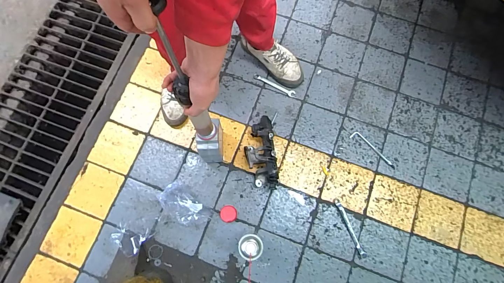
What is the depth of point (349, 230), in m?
0.86
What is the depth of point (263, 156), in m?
0.82
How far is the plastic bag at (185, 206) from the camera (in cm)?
84.3
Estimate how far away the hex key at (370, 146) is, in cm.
93.4
